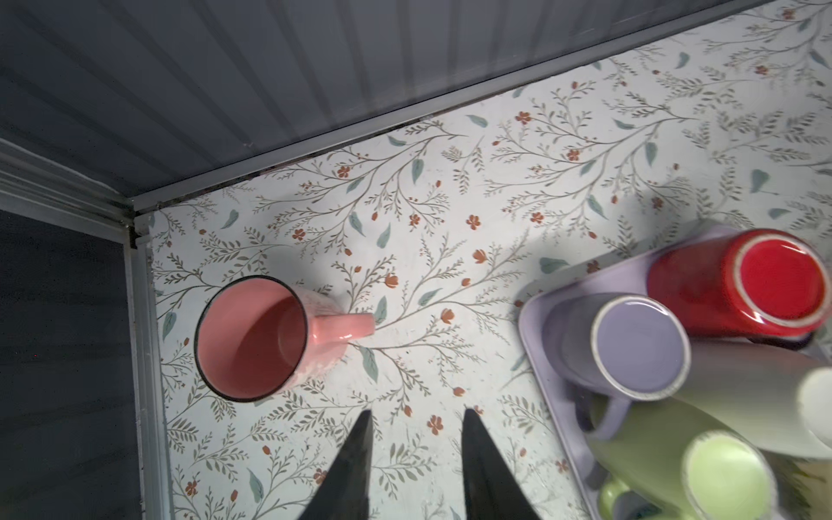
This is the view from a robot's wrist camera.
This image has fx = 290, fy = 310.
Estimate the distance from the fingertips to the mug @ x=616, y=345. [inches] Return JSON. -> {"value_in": 8.1}
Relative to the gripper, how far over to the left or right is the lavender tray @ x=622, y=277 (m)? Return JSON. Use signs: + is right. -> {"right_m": 0.228}
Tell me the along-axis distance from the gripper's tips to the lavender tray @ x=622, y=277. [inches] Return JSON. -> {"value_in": 8.4}
